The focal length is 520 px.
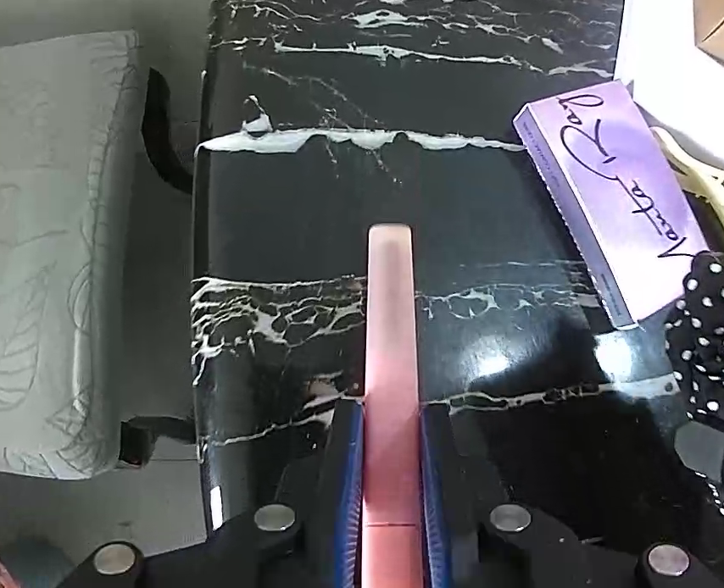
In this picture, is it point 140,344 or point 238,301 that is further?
point 140,344

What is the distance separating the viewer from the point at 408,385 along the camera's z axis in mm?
123

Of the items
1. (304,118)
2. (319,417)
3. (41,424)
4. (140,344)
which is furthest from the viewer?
(140,344)

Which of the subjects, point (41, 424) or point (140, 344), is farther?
point (140, 344)

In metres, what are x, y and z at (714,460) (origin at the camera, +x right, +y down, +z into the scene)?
(0.107, 0.052, 0.127)

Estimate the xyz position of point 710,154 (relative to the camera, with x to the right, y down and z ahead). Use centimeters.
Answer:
(15.0, -6.0, 18.3)

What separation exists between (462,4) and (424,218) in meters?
0.11

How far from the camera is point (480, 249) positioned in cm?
17.7

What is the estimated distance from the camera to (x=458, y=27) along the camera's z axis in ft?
0.65

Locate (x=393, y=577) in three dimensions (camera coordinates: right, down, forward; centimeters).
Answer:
(0.7, 6.7, 11.1)

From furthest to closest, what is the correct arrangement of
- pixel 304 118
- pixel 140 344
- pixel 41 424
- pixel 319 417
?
pixel 140 344 > pixel 41 424 > pixel 304 118 > pixel 319 417

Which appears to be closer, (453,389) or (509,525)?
(509,525)

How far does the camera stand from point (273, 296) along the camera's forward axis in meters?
0.17

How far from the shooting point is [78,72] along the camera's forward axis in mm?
474

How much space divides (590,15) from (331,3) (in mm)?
127

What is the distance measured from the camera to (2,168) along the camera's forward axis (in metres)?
0.44

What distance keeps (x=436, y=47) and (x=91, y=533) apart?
0.97 meters

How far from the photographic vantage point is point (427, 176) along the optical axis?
181mm

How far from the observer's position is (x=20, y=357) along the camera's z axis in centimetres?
40.9

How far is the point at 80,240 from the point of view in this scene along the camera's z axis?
44.2 cm

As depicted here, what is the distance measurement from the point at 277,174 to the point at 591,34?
16.4 centimetres

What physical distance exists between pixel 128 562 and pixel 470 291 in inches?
5.35

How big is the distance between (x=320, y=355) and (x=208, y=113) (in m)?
0.10
